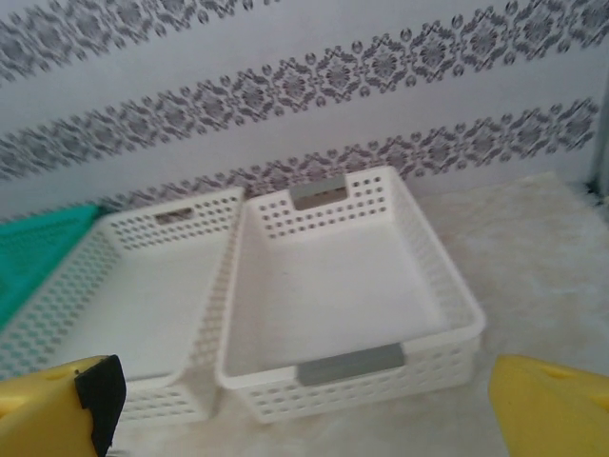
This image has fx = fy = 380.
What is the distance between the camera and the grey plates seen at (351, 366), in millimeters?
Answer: 269 mm
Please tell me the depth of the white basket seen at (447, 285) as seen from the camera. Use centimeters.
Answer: 33.5 cm
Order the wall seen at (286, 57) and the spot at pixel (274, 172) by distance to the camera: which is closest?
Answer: The wall seen at (286, 57)
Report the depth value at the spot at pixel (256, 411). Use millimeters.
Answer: 318 mm
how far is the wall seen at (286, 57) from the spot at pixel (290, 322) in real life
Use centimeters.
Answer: 33.1 cm
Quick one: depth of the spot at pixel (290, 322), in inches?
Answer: 16.7 in
